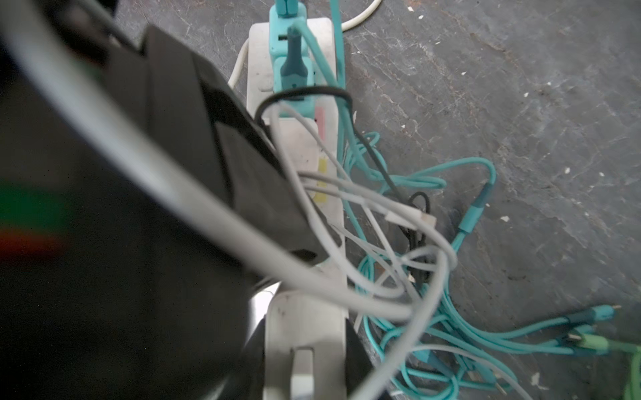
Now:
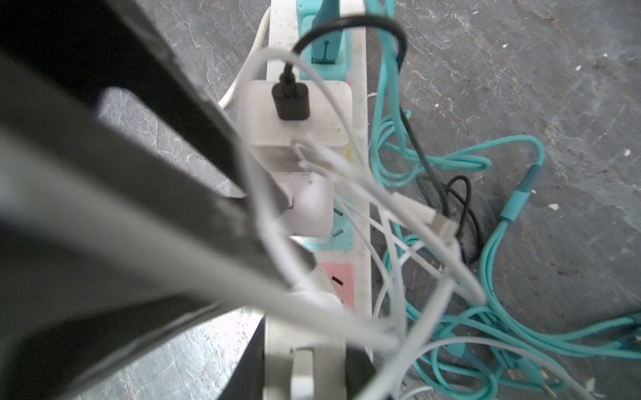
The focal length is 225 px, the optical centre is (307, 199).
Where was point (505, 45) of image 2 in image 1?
[463, 73]
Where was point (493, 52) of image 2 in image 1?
[453, 79]
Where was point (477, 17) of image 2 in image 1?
[439, 47]
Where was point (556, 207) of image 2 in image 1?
[507, 219]
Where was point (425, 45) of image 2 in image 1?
[393, 71]
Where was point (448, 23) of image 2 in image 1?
[414, 52]
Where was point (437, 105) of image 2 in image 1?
[403, 126]
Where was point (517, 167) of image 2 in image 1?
[474, 183]
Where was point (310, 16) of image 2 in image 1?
[281, 57]
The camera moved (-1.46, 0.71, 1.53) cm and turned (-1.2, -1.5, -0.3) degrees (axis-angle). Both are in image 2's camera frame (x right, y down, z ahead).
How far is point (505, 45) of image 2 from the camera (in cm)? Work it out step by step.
In image 1: (463, 73)
Lens distortion: small, but non-square pixels can throw off triangulation
Estimated depth ≈ 19.4 cm
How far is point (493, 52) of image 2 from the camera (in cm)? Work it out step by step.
In image 1: (453, 79)
Lens distortion: small, but non-square pixels can throw off triangulation
Estimated depth ≈ 19.4 cm
